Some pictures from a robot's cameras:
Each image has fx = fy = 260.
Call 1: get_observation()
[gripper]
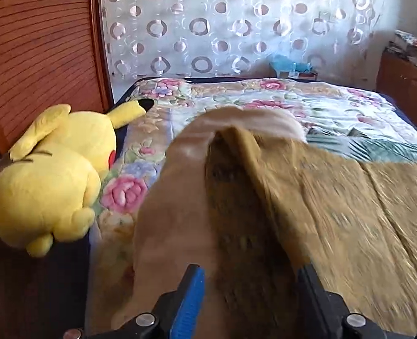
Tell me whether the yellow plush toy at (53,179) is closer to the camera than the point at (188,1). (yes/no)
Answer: Yes
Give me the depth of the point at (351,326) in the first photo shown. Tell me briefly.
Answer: Depth: 0.2 ft.
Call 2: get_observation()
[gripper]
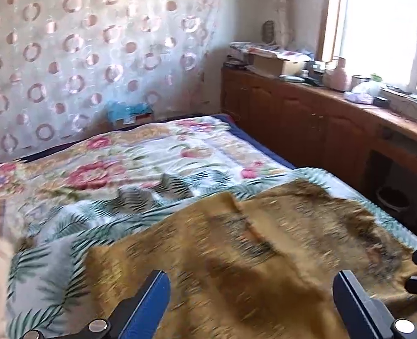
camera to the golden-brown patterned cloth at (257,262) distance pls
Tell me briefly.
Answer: Estimated at 0.8 ft.
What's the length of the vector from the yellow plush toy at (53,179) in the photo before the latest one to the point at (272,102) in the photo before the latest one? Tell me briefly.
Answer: Straight line: 3.1 ft.
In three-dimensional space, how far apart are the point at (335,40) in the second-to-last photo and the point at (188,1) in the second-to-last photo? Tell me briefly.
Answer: roughly 3.8 ft
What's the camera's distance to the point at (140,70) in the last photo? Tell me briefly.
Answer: About 6.1 ft.
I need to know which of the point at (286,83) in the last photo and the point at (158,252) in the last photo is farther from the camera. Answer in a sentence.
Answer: The point at (286,83) in the last photo is the more distant one.
